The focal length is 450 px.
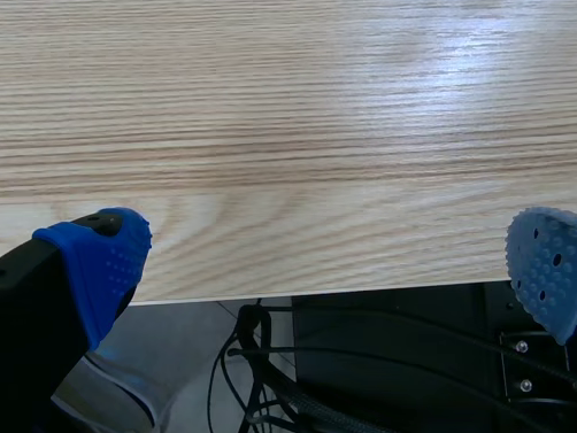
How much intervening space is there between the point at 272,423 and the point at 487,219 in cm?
30.7

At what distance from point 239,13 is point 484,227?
0.371 feet

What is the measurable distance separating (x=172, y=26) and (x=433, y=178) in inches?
4.11

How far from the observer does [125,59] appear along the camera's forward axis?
0.154 metres

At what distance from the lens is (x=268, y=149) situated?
0.500 ft

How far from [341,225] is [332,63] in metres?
0.057

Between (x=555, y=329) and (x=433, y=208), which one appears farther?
(x=433, y=208)

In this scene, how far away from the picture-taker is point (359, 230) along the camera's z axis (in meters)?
0.151

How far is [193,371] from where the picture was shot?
84.2 cm

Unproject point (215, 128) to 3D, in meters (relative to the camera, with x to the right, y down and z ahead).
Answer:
(-0.025, -0.030, 0.152)

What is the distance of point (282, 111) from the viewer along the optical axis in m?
0.154

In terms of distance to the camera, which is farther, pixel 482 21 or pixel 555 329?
pixel 482 21

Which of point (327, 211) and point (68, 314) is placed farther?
point (327, 211)

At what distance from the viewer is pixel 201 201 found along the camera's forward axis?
150 millimetres

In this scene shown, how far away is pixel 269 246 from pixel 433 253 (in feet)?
0.181

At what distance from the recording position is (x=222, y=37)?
0.511 ft

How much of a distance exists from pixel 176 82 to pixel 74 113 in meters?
0.036

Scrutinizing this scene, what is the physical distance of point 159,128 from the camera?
0.497 ft

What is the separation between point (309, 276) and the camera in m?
0.149

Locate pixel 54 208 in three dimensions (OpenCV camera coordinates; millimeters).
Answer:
(-76, -3, 148)

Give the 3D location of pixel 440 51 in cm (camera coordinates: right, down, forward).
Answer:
(5.4, -5.9, 15.9)
